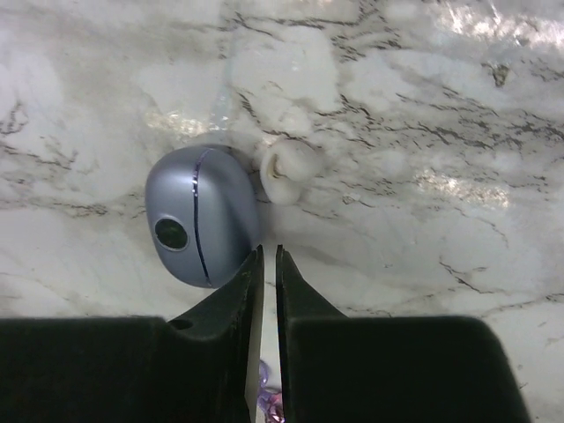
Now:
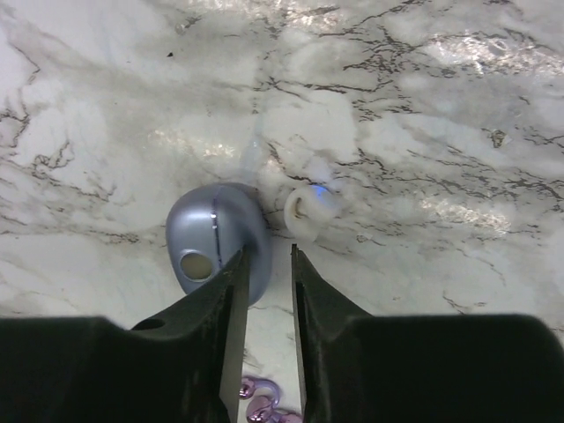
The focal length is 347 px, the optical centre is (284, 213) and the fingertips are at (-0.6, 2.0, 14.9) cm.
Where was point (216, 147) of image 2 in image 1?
[182, 101]
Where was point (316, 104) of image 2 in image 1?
[291, 44]
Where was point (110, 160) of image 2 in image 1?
[68, 122]
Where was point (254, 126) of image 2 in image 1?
[222, 74]
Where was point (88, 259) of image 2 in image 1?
[56, 235]
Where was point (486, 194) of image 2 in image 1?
[487, 142]
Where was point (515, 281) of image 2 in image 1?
[519, 242]
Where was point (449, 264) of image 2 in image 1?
[446, 226]
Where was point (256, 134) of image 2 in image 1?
[225, 83]
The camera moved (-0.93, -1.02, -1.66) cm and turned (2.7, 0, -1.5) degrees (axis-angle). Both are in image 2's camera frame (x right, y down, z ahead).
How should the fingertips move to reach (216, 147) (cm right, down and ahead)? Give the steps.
Same point in image 1: (182, 101)
Lens distortion: small
Corrected for the turn = (182, 101) rotated by (-2.7, 0, 1.5) degrees = (186, 116)
Shift in y = 116 - 147 = -31 px
Pixels from centre = 116 - 213 = -97 px
Depth = (focal length * move down - pixels from centre * move ahead) / shift = (347 * (-1.02) - (-97) * (-1.66)) / (-31) = (-353.94 - 161.02) / (-31) = -514.96 / (-31) = 16.6 cm
Right of the camera = (x - centre x) * depth / focal length = (216 - 284) * 16.6 / 347 = -3.3 cm
Down from the camera = (y - centre y) * depth / focal length = (147 - 213) * 16.6 / 347 = -3.2 cm
From the fingertips = (right, down, depth) - fingertips = (-3.3, -3.2, 16.6) - (-0.6, 2.0, 14.9) = (-2.7, -5.2, 1.7) cm
Between the fingers? no
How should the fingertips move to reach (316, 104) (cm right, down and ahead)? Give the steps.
Same point in image 1: (291, 44)
Lens distortion: small
Corrected for the turn = (291, 44) rotated by (-2.7, 0, 1.5) degrees = (295, 64)
Shift in y = 64 - 104 = -40 px
Pixels from centre = 64 - 213 = -149 px
Depth = (focal length * move down - pixels from centre * move ahead) / shift = (347 * (-1.02) - (-149) * (-1.66)) / (-40) = (-353.94 - 247.34) / (-40) = -601.28 / (-40) = 15.0 cm
Right of the camera = (x - centre x) * depth / focal length = (316 - 284) * 15.0 / 347 = 1.4 cm
Down from the camera = (y - centre y) * depth / focal length = (104 - 213) * 15.0 / 347 = -4.7 cm
From the fingertips = (right, down, depth) - fingertips = (1.4, -4.7, 15.0) - (-0.6, 2.0, 14.9) = (2.0, -6.7, 0.1) cm
Between the fingers? no
